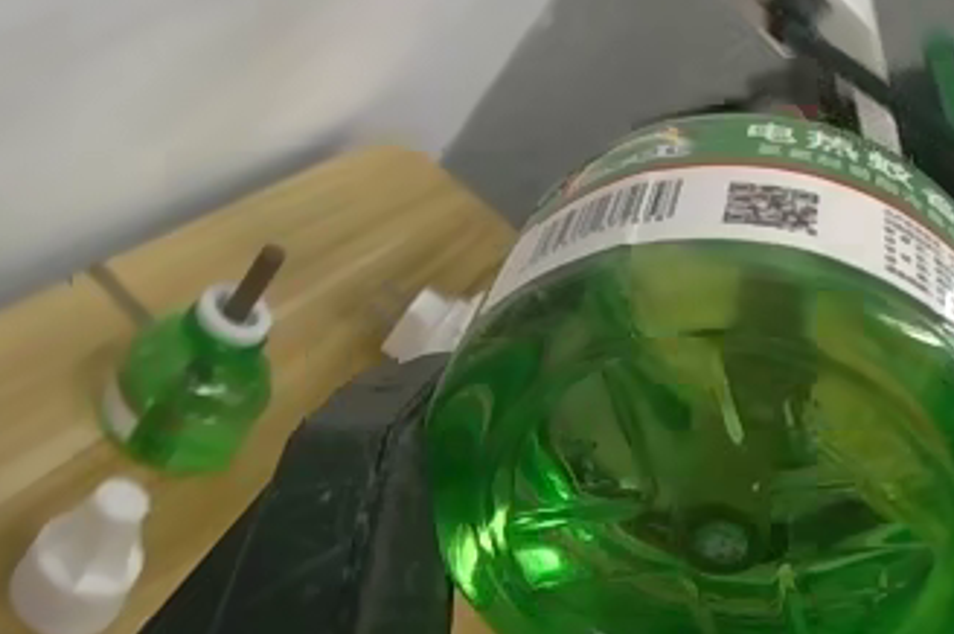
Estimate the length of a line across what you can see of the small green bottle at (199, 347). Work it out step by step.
Physical span ≈ 4.0 cm
Edges: (159, 321), (270, 395)
Apparent span = sqrt((270 - 159)^2 + (395 - 321)^2) = 133 px
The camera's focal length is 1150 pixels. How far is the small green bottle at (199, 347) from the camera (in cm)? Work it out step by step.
Distance = focal length * physical span / apparent span = 1150 * 4.0 / 133 = 34.6 cm
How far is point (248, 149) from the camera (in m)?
0.48
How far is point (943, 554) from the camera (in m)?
0.09
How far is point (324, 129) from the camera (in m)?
0.55
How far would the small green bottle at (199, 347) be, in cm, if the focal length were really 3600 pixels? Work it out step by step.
Distance = focal length * physical span / apparent span = 3600 * 4.0 / 133 = 108.3 cm
